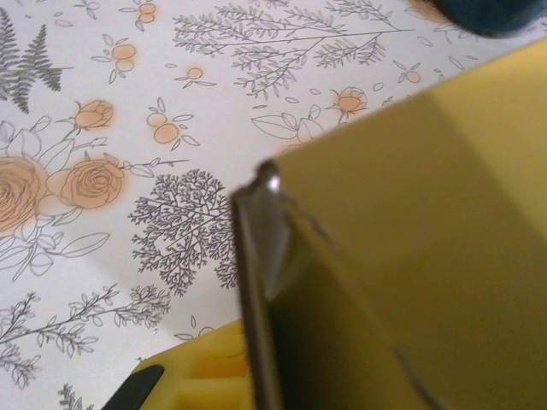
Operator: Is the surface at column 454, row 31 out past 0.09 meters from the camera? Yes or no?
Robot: Yes
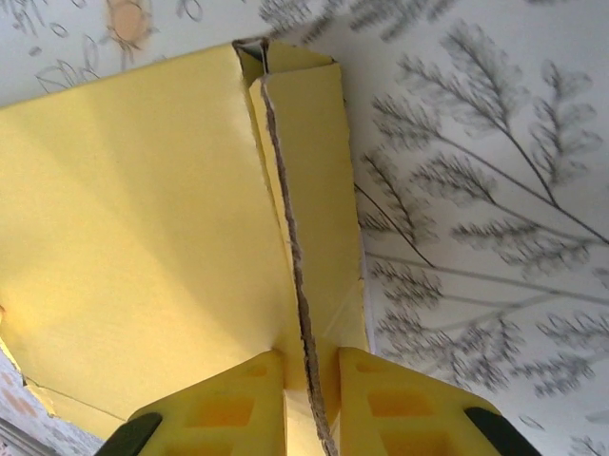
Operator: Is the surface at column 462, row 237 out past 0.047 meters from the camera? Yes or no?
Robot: Yes
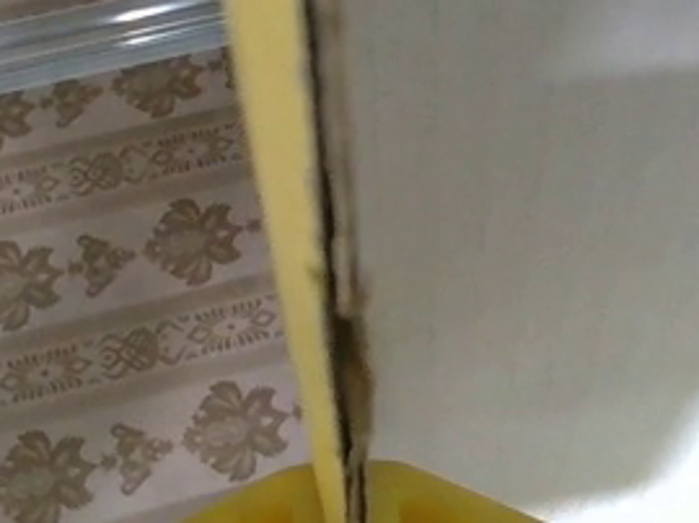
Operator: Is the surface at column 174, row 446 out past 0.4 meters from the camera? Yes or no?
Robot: Yes
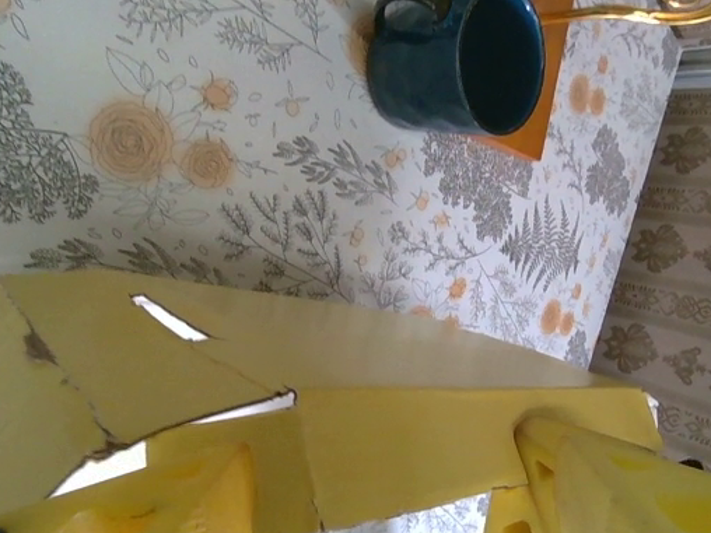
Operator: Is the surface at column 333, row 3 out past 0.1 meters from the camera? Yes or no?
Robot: Yes
